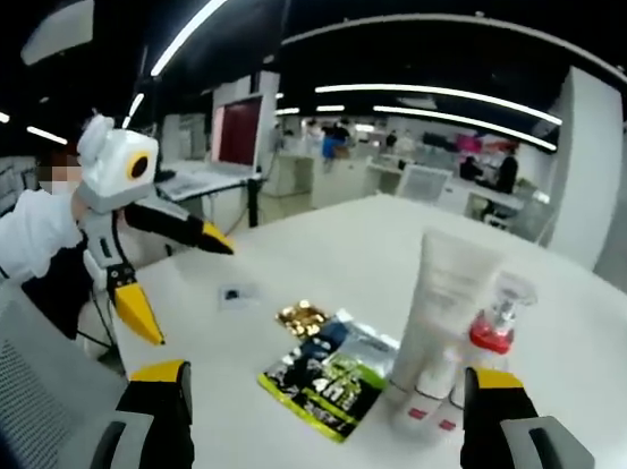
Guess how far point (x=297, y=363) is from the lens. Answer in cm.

24.8 centimetres

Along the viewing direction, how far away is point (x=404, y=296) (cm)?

38.3 centimetres

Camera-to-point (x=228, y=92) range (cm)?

347.7 centimetres

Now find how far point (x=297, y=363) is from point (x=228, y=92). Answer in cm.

443.3 centimetres

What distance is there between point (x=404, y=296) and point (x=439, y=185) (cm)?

164.5 centimetres

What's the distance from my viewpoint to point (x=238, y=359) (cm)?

25.0 centimetres

